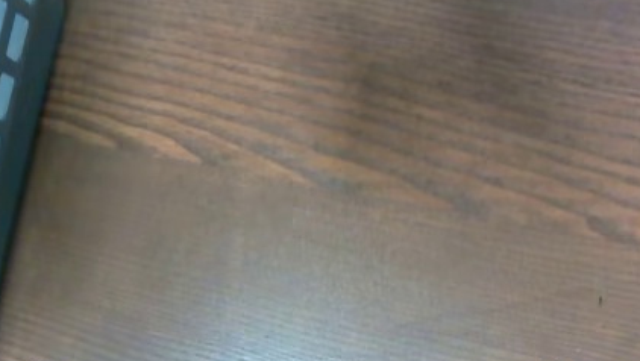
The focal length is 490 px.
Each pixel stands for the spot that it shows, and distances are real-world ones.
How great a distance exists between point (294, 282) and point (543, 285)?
0.495 ft

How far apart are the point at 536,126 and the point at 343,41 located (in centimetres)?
13.3

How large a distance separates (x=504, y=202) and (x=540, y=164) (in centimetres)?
3.2

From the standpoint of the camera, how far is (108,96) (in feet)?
1.116

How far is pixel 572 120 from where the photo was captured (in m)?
0.314

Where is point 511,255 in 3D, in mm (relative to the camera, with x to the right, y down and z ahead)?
(116, 46, 303)

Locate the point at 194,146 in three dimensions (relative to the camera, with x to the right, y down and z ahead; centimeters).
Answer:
(-8.4, -2.2, 32.9)

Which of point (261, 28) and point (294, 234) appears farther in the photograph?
point (261, 28)

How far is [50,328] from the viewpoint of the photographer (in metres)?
0.316

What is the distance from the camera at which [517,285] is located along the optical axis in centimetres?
29.9

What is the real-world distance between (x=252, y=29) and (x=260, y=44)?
12mm

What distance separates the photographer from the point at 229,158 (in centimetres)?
32.6

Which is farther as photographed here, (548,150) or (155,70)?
(155,70)

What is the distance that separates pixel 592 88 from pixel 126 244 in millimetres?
314

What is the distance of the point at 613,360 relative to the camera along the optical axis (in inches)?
11.35

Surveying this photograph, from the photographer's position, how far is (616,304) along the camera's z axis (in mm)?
294

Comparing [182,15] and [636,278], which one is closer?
[636,278]

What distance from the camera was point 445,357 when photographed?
295 millimetres

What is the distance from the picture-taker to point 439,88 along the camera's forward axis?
324mm

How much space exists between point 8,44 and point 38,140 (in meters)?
0.076

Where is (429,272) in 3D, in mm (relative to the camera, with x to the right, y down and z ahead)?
(68, 57, 304)
